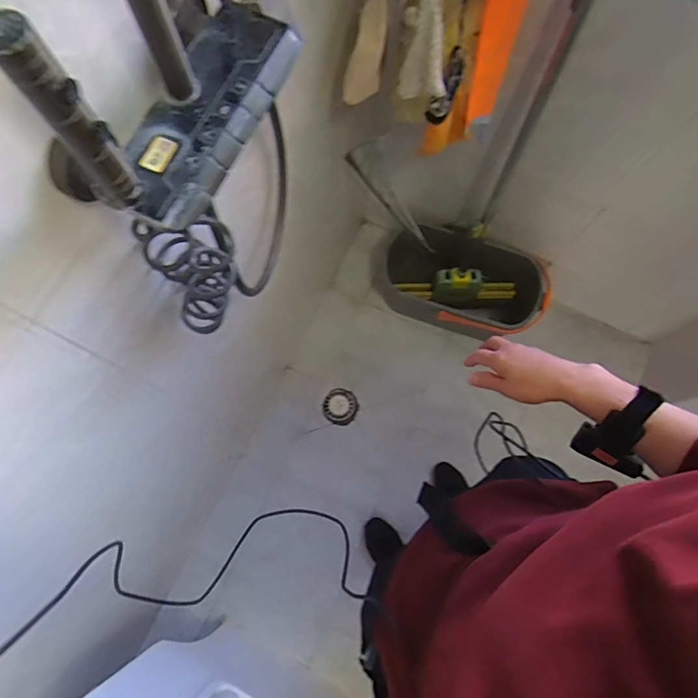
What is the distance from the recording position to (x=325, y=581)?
4.551 ft

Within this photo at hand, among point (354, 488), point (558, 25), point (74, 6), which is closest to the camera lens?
point (74, 6)

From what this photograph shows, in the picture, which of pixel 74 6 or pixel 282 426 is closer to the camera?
pixel 74 6

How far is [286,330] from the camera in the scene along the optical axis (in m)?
1.566

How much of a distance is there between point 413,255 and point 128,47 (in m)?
1.305

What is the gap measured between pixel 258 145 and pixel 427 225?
34.45 inches

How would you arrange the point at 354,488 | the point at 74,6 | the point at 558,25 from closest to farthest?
the point at 74,6
the point at 558,25
the point at 354,488

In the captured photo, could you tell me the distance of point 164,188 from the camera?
1.226 feet

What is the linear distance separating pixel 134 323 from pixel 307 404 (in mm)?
1021

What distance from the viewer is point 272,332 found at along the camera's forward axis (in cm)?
155.0

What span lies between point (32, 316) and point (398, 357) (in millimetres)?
1271

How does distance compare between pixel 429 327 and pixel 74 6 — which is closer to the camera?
pixel 74 6

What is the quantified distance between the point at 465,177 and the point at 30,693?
1384mm

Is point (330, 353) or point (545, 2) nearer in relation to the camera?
point (545, 2)

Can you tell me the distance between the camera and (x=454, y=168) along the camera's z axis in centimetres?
125.3

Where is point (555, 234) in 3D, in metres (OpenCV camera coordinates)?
(0.646, -0.356, 1.533)

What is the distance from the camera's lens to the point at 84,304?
48.6 cm

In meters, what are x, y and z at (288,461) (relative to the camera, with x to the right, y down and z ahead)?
(-0.175, 0.323, 1.417)

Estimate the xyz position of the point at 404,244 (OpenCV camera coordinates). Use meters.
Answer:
(0.182, -0.342, 1.613)

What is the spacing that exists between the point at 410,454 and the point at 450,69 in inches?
39.82

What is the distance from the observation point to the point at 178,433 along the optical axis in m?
1.282

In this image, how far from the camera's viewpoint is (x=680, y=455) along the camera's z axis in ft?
1.535

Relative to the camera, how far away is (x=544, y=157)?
1206mm
